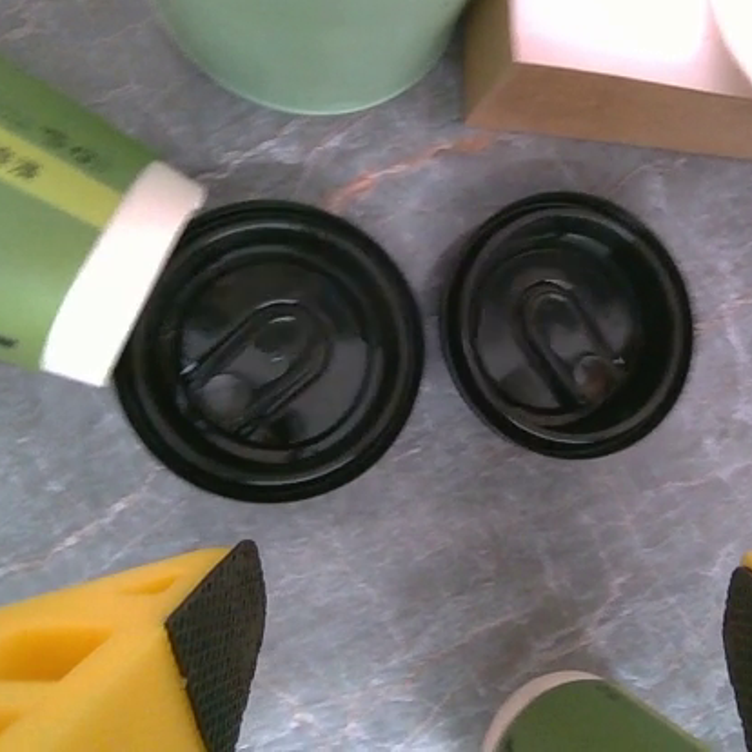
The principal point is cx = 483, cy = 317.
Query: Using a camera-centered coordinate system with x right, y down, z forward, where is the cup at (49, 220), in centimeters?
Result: -9.6, -2.2, 15.8
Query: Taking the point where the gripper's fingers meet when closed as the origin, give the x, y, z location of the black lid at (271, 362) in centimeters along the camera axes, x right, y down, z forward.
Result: -6.9, -2.0, 13.4
